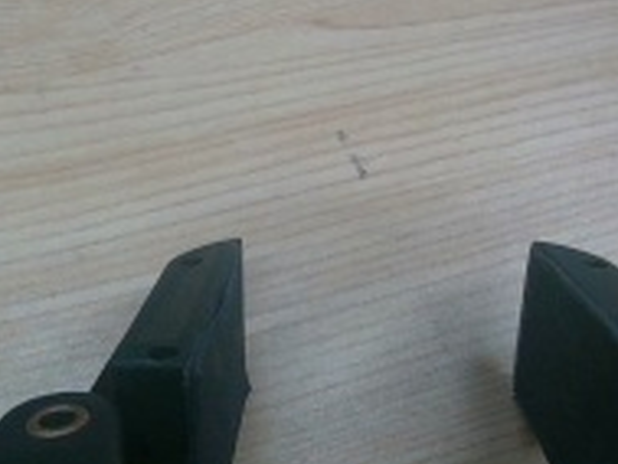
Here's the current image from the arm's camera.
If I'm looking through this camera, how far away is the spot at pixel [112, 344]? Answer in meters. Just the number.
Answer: 0.114
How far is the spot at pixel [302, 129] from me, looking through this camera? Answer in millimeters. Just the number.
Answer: 137
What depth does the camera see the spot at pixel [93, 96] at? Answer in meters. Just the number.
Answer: 0.142
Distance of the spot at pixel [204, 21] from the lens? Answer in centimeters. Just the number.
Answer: 15.3
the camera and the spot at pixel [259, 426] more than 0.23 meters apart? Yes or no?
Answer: No
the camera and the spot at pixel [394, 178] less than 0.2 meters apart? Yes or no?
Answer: Yes
